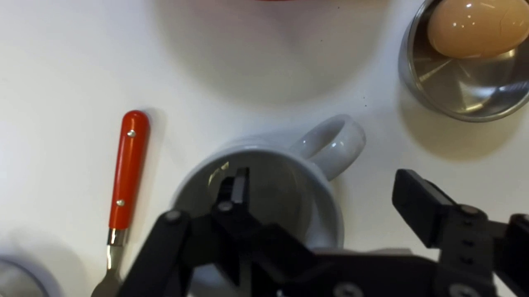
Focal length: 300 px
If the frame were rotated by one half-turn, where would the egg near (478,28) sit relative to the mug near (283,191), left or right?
left

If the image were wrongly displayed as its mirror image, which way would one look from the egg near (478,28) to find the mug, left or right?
right

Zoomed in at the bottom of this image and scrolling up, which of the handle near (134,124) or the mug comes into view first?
the mug

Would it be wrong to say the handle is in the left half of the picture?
no

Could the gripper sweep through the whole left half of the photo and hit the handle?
yes

